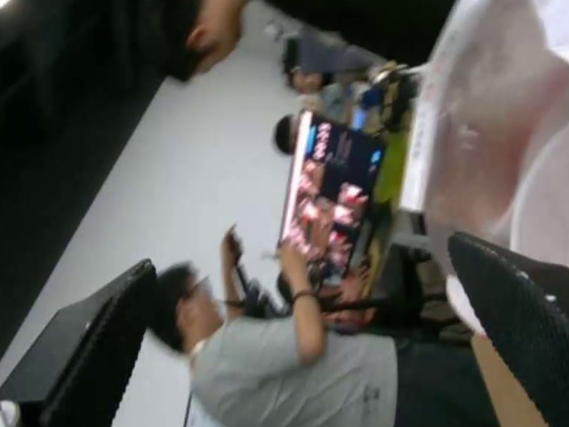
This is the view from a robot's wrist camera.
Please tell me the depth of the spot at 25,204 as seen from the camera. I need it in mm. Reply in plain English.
The estimated depth of the spot at 25,204 from the camera is 3409 mm.
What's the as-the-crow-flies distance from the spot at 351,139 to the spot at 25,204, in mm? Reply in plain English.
Measured point to point, the spot at 351,139 and the spot at 25,204 are 3556 mm apart.
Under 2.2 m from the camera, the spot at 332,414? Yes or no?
Yes.
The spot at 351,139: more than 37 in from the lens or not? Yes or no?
Yes.
